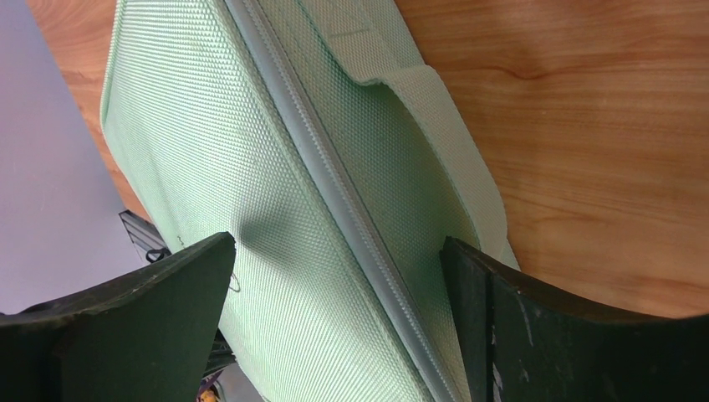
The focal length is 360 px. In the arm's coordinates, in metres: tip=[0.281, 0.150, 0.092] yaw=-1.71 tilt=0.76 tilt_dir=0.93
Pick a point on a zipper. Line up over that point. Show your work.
Zipper: at (293, 106)
Going straight down, the gripper lands at: (336, 242)
Error right in the picture ≈ -0.006 m
Error up in the picture ≈ 0.059 m
Picture right, in the arm's axes = (cos(yaw), sin(yaw)) = (cos(-1.71), sin(-1.71)) = (-0.139, -0.990)
Picture up, in the arm's axes = (-sin(yaw), cos(yaw)) = (0.990, -0.139)
Move = error right * picture right + error up * picture up = -0.006 * (-0.139, -0.990) + 0.059 * (0.990, -0.139) = (0.059, -0.002) m
Goal = tip + move = (0.281, 0.150) + (0.059, -0.002) = (0.340, 0.148) m
Length of the move = sqrt(0.059^2 + (-0.002)^2) = 0.059 m
Lined up to begin with (within 0.02 m)? 0.059 >= 0.02, so no
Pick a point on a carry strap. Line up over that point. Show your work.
Carry strap: at (358, 46)
Going straight down, the gripper lands at: (336, 242)
Error right in the picture ≈ -0.009 m (as if seen from straight overhead; perspective puts the point's pixel right of the landing spot)
Error up in the picture ≈ 0.072 m
Picture right, in the arm's axes = (cos(yaw), sin(yaw)) = (cos(-1.71), sin(-1.71)) = (-0.139, -0.990)
Picture up, in the arm's axes = (-sin(yaw), cos(yaw)) = (0.990, -0.139)
Move = error right * picture right + error up * picture up = -0.009 * (-0.139, -0.990) + 0.072 * (0.990, -0.139) = (0.073, -0.001) m
Goal = tip + move = (0.281, 0.150) + (0.073, -0.001) = (0.354, 0.149) m
Length of the move = sqrt(0.073^2 + (-0.001)^2) = 0.073 m
Lined up to begin with (within 0.02 m)? 0.073 >= 0.02, so no
